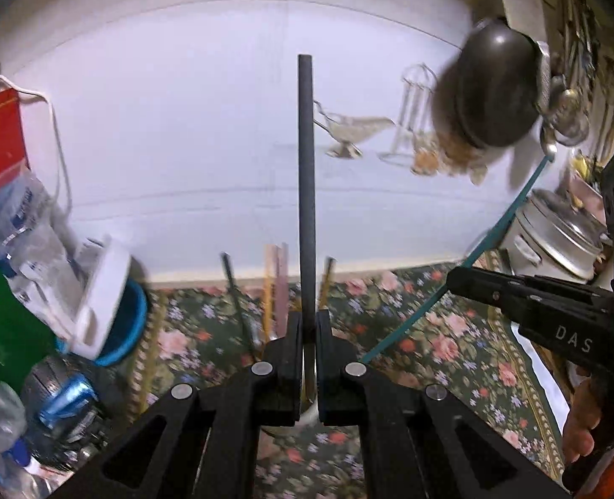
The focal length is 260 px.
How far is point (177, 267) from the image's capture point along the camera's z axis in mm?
415

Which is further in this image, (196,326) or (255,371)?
(196,326)

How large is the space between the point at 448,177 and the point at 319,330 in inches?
16.54

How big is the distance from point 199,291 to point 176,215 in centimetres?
14.8

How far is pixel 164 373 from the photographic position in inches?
12.49

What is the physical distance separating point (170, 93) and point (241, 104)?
0.095 meters

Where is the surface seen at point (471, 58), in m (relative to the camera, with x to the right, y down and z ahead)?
(0.207, -0.242, 0.211)

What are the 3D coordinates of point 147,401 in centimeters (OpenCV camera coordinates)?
(-23.1, 21.8, 27.5)

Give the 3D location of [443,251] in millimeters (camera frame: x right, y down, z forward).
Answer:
(303, 4, 524)

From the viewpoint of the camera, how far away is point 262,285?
1.489 feet

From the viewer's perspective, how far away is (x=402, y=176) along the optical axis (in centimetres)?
38.7

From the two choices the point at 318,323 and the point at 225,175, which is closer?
the point at 318,323

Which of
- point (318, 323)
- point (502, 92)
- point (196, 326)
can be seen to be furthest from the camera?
point (196, 326)

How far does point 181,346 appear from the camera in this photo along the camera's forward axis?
0.359m

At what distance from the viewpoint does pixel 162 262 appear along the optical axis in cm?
40.3

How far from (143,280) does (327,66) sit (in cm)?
45.4

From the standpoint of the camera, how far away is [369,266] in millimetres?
496

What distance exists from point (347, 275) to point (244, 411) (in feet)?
1.433

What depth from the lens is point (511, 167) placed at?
0.406m

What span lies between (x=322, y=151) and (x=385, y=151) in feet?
0.316

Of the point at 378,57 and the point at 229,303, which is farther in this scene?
the point at 229,303

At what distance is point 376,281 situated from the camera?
0.499 m

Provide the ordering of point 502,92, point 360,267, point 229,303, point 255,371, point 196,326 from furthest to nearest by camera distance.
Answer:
1. point 360,267
2. point 229,303
3. point 196,326
4. point 502,92
5. point 255,371
